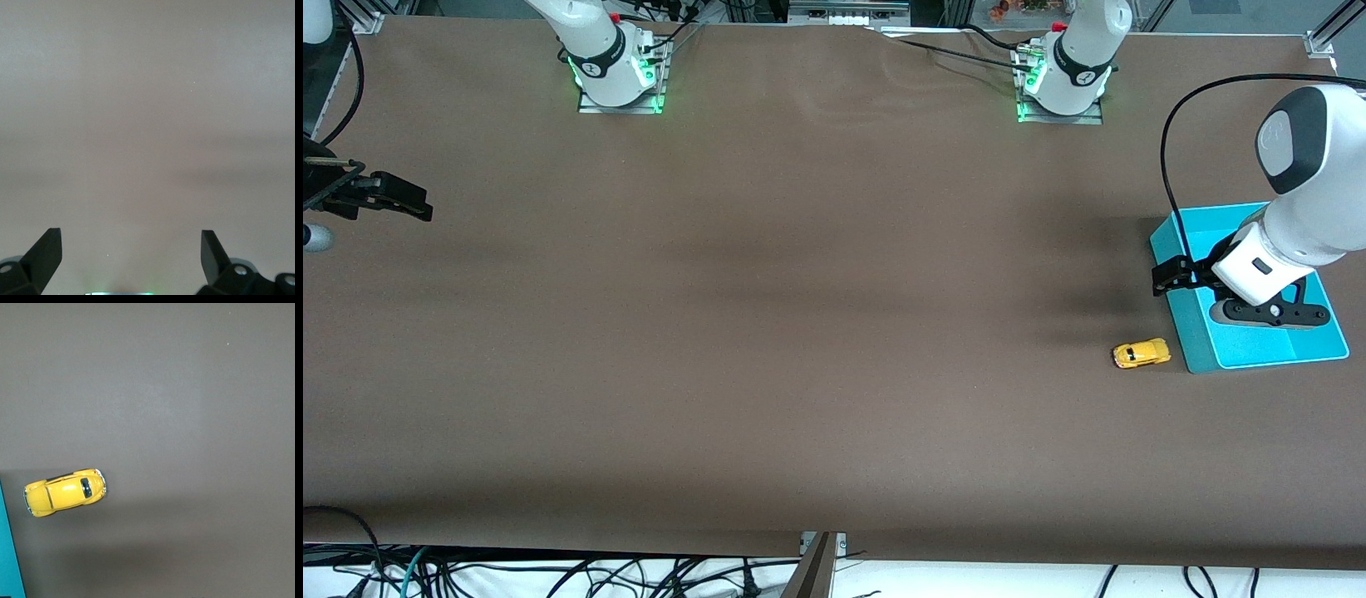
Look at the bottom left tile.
max dimension of the car at (65, 493) - 4.4 in
the car at (65, 493) est. width - 1.7 in
the car at (65, 493) observed depth - 15.4 in
